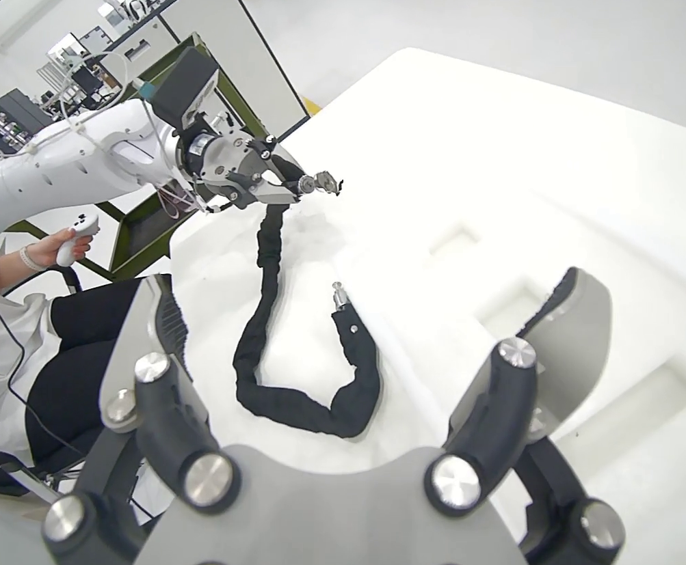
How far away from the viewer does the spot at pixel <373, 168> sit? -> around 44.8 centimetres
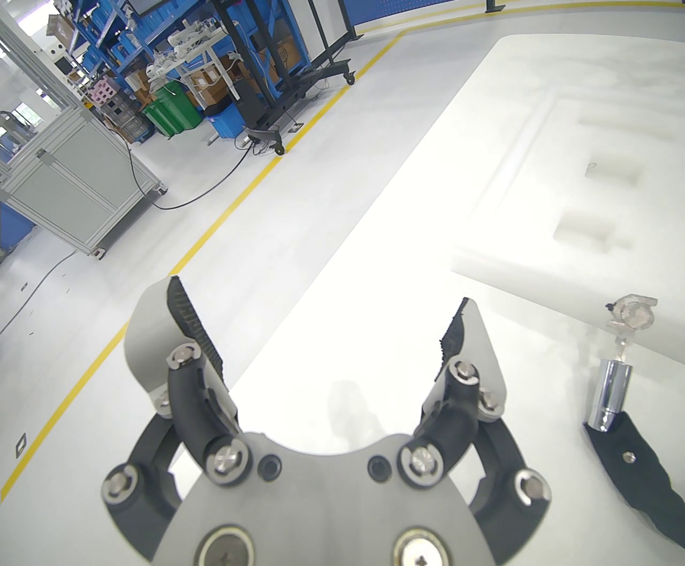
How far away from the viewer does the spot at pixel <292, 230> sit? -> around 141.3 centimetres
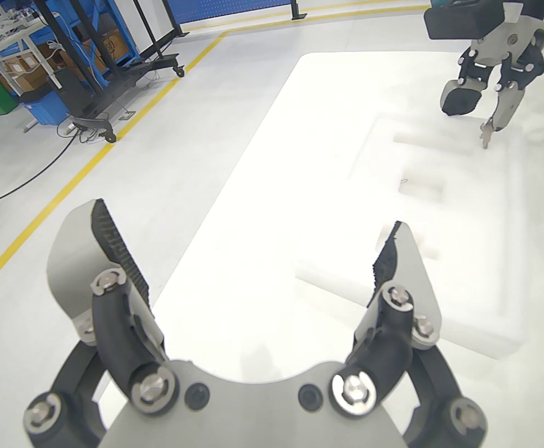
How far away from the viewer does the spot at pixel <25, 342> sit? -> around 99.1 centimetres
